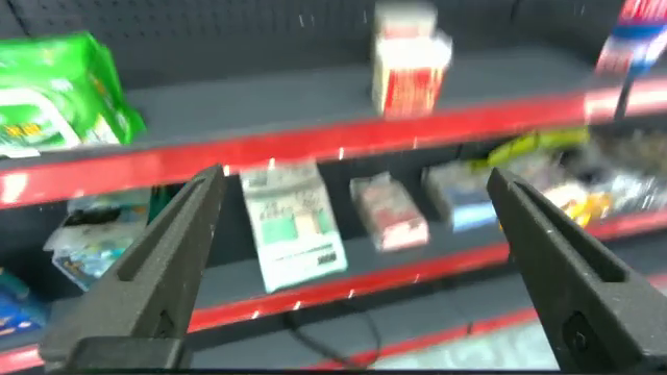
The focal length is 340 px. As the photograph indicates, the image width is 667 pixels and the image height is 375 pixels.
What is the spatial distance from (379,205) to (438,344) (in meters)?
0.570

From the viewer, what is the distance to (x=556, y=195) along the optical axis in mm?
820

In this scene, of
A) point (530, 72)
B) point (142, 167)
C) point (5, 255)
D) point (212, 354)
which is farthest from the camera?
point (212, 354)

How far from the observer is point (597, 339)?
74 mm

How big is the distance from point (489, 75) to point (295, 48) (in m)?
0.313

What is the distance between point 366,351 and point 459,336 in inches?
12.72

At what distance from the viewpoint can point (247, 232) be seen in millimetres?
789

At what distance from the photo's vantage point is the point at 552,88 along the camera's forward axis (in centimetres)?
48.0

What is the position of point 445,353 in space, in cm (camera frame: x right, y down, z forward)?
(36.2, 51.3, 108.9)

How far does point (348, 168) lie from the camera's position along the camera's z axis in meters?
0.884

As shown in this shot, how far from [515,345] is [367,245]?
735 millimetres

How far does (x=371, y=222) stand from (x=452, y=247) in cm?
19.5

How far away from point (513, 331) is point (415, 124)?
3.349 feet

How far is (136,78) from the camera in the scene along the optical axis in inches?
19.01

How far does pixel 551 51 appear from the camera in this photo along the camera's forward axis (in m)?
0.580

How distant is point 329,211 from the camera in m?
0.734

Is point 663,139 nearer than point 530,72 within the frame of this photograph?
No

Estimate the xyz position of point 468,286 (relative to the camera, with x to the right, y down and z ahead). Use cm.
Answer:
(45.9, 31.3, 114.7)

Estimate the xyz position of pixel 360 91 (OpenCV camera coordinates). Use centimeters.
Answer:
(3.8, -14.7, 47.7)

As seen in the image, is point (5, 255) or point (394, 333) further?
point (394, 333)

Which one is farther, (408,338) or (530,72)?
(408,338)

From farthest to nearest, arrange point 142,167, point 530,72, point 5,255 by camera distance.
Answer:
point 5,255, point 530,72, point 142,167

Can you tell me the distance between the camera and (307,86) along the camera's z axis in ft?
1.579
